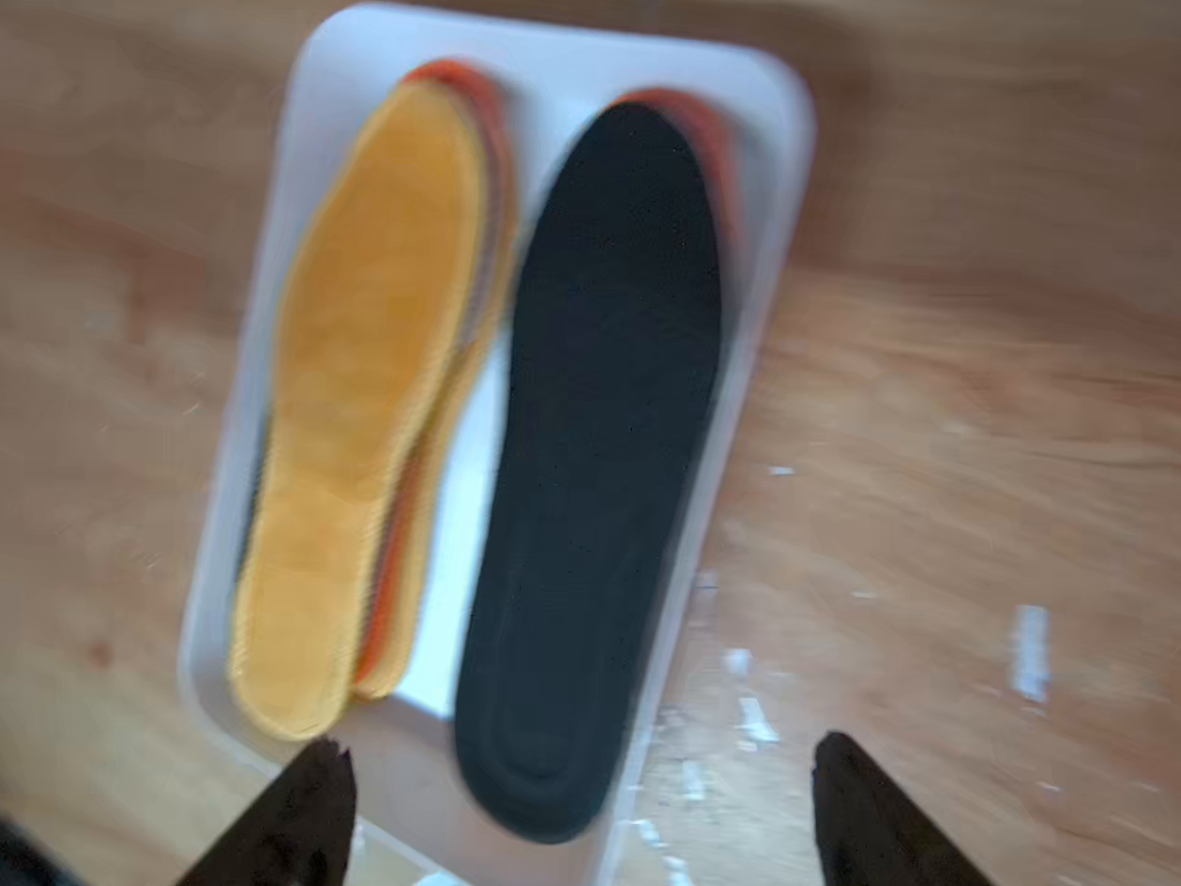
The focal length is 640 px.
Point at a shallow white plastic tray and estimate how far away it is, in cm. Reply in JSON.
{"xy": [563, 72], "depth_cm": 22.9}
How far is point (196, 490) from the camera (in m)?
0.312
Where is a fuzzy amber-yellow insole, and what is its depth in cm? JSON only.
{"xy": [387, 264], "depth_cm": 23.9}
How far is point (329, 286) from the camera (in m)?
0.246
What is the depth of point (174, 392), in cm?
31.5
